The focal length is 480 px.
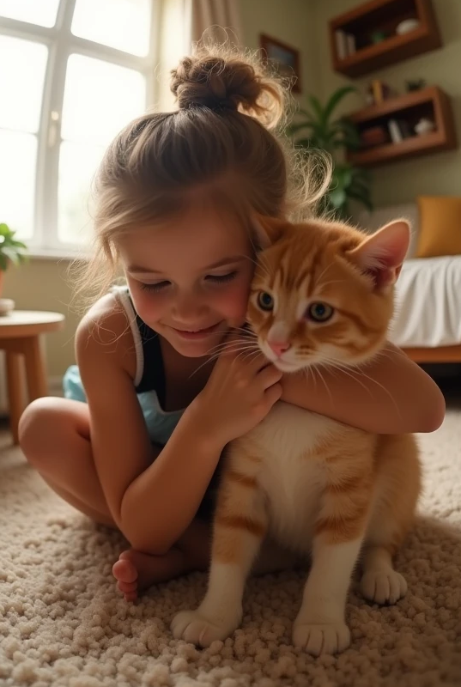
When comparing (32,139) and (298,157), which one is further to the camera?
(32,139)

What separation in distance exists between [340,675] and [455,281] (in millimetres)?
1838

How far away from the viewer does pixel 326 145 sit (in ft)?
11.2

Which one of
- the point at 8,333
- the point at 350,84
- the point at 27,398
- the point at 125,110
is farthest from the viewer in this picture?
the point at 350,84

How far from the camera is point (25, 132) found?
2.71 m

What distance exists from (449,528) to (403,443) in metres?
0.25

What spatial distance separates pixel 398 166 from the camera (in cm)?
354

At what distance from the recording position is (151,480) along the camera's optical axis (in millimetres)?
786

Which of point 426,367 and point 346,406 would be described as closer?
point 346,406

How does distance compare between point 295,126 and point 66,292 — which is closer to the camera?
point 66,292

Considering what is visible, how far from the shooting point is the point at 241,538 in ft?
2.45

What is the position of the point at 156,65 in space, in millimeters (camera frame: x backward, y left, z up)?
(-3146, 484, 1819)

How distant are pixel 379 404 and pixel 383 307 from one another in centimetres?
15

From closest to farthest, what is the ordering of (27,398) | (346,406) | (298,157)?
(346,406)
(298,157)
(27,398)

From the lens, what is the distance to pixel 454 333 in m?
2.06

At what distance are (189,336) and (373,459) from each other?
0.36m

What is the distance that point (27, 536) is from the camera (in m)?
1.02

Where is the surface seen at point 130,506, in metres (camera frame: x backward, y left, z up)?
(-0.81, 0.17, -0.27)

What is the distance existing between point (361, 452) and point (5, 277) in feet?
7.24

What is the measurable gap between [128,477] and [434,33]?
3533 mm

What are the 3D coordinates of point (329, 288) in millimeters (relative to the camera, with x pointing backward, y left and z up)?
(-712, -145, 80)

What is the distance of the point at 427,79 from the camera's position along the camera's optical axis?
10.9 feet

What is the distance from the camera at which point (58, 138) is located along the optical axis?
2771mm
